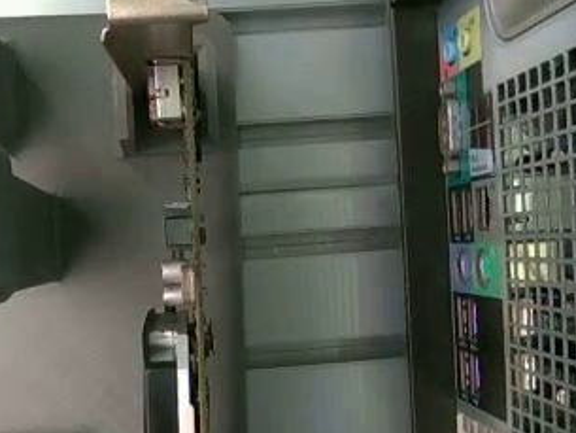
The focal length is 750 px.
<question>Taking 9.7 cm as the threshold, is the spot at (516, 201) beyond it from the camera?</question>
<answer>Yes</answer>
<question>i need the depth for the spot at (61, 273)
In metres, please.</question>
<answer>Approximately 0.253 m</answer>
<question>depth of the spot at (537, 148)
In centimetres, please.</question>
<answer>Approximately 20.4 cm</answer>
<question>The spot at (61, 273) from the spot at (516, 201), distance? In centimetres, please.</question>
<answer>Approximately 14.8 cm</answer>
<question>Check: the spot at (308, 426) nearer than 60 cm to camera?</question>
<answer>Yes</answer>
